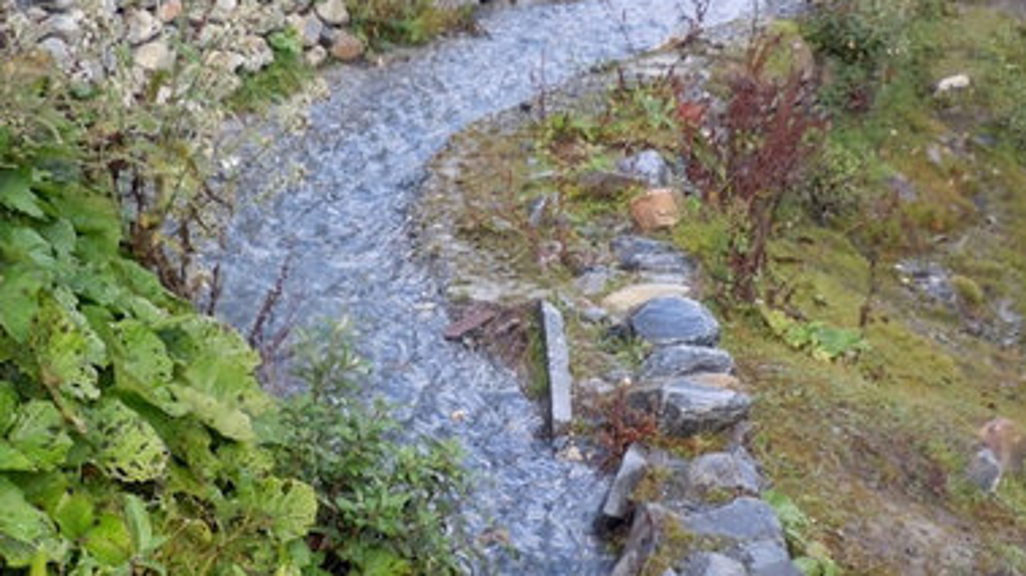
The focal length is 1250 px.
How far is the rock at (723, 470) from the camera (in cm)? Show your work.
Edge pixels: (685, 476), (759, 476)
True span ≈ 32.6 cm
Span in the image = 759 − 685 = 74 px
Distance = focal length × true span ÷ span in the image = 1250 × 32.6 ÷ 74 = 550.7 cm
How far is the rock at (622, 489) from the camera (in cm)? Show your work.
Edge pixels: (639, 445), (605, 535)
True span ≈ 42.3 cm
Span in the image = √((639 − 605)² + (535 − 445)²) = 96 px
Distance = focal length × true span ÷ span in the image = 1250 × 42.3 ÷ 96 = 550.8 cm
